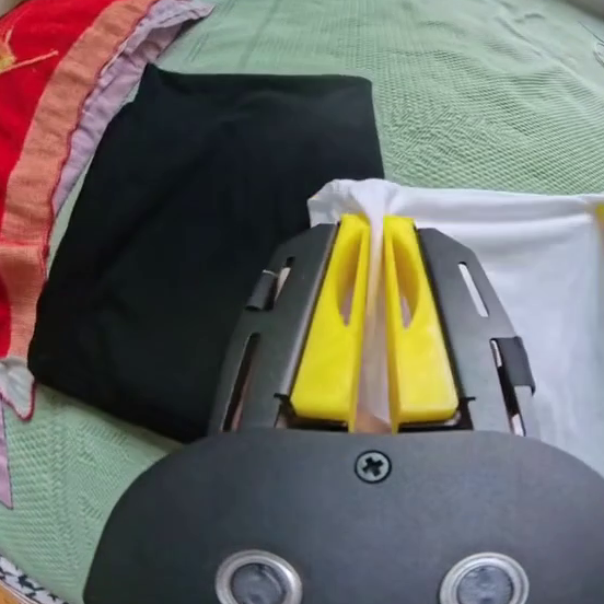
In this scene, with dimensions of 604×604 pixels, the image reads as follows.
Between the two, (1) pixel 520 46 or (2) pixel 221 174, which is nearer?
(2) pixel 221 174

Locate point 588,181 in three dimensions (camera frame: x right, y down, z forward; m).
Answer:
(0.354, -0.136, 0.250)

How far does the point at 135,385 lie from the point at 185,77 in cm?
31.6

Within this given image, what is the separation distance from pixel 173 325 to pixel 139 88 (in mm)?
258

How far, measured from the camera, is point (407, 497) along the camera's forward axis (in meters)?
0.05

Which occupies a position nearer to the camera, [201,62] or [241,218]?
[241,218]

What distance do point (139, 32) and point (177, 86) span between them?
0.13 meters

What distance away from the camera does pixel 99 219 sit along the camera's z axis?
8.82 inches

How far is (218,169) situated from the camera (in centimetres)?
25.1

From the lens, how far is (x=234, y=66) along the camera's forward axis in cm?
31.6

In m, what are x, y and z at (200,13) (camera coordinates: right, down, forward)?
(-0.196, -0.433, 0.343)

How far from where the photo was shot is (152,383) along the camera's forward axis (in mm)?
201

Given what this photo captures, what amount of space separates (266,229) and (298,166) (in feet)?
0.22

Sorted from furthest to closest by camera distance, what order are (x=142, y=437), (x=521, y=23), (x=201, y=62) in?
(x=521, y=23)
(x=201, y=62)
(x=142, y=437)

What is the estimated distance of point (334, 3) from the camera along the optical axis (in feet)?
1.23

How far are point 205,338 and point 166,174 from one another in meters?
0.14

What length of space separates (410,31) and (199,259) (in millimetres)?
474

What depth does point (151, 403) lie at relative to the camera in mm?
200

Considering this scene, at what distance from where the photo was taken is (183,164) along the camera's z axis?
0.814 feet

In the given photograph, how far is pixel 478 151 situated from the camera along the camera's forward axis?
26.0 centimetres

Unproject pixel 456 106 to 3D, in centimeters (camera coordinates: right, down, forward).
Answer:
(17.7, -22.8, 28.0)

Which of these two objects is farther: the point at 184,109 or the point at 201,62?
the point at 201,62

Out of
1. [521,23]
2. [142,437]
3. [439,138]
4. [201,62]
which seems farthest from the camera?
[521,23]
